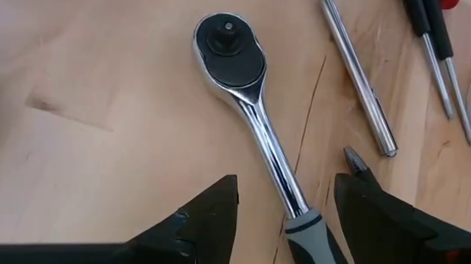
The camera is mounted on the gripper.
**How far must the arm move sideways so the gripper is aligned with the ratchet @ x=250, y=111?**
1.5 centimeters left

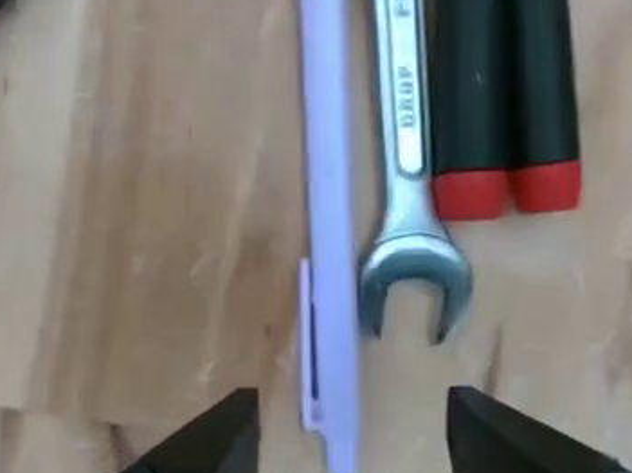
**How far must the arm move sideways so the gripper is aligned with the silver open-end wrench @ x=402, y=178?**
1.1 centimeters right

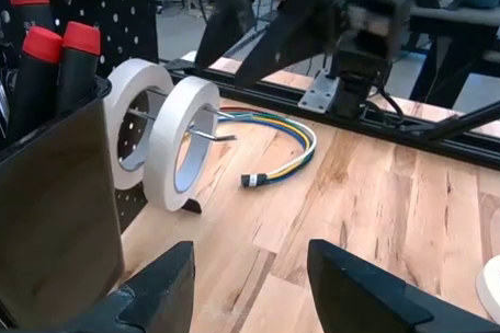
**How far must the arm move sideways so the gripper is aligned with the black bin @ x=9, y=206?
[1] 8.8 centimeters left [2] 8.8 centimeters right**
1

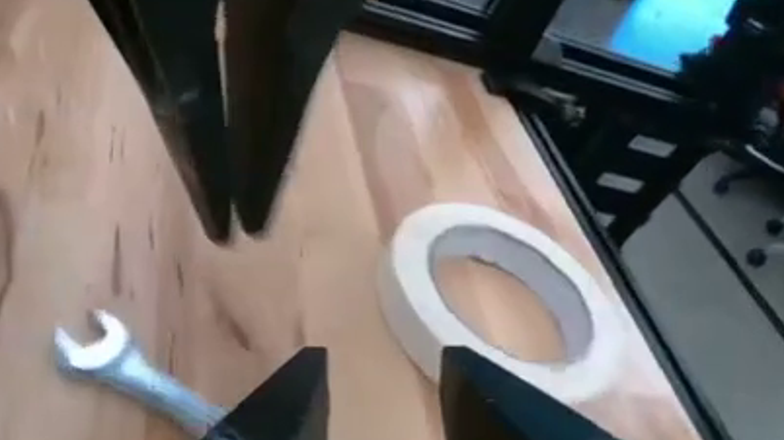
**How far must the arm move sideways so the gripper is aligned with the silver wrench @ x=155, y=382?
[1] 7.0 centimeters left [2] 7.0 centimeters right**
1

